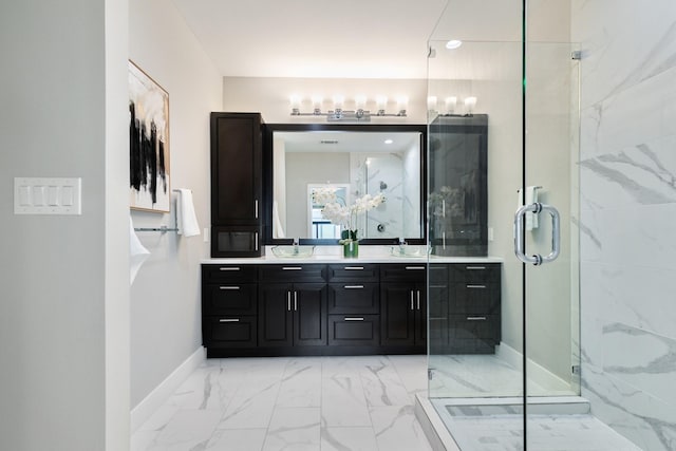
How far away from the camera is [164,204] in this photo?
2492mm

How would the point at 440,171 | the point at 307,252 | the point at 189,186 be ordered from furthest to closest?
the point at 307,252 > the point at 189,186 > the point at 440,171

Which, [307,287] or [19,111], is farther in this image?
[307,287]

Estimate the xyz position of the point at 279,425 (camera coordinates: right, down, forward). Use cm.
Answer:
(-34, 114, 217)

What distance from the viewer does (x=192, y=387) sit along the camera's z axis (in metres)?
2.71

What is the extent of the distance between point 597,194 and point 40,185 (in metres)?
2.45

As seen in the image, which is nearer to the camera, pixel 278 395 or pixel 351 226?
pixel 278 395

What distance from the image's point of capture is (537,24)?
1698 mm

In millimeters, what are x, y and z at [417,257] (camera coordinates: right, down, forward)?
(749, 298, 3555)

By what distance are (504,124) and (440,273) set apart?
3.02ft

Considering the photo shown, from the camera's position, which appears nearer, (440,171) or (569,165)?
(569,165)

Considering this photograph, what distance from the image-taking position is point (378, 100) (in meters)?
3.91

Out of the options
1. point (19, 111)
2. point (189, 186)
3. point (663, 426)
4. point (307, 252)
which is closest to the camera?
point (19, 111)

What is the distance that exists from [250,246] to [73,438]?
7.97 feet

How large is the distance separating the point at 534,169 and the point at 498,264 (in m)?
0.50

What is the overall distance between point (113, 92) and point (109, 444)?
1.18 metres

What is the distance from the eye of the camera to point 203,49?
10.8ft

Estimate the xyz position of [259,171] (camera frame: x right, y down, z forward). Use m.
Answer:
(-0.75, -0.51, 3.61)

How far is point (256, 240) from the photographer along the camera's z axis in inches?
142

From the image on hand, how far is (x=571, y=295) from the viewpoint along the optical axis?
202 centimetres

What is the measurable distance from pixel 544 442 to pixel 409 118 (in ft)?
10.1

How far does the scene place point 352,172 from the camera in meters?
3.90

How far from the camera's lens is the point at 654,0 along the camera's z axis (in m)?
1.72
